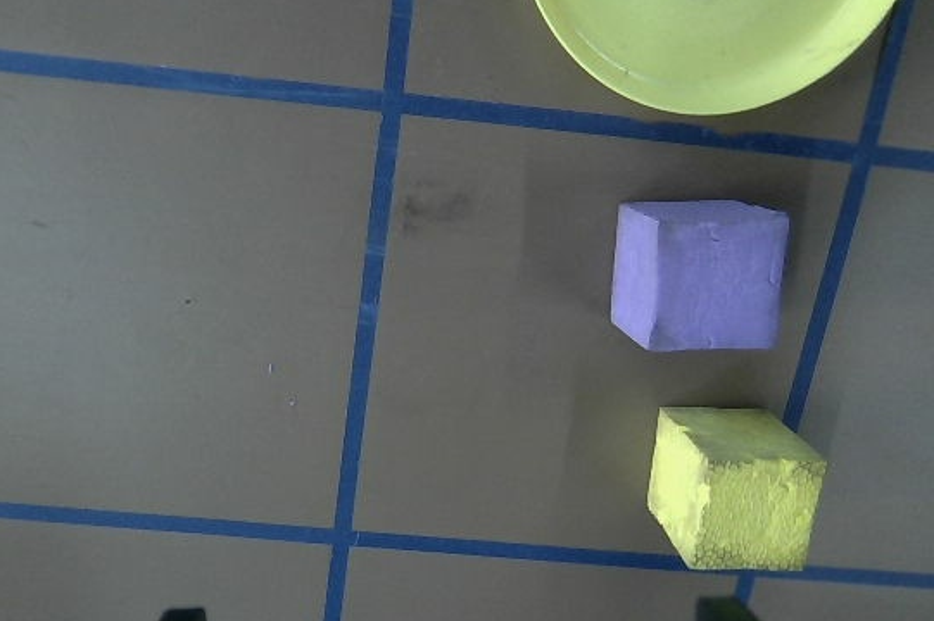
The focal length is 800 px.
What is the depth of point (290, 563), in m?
0.46
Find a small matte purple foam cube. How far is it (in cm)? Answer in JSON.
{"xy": [698, 263], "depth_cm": 35.2}
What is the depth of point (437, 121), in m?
0.39
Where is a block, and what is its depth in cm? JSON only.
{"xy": [736, 482], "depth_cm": 37.9}
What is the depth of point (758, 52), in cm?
37.8
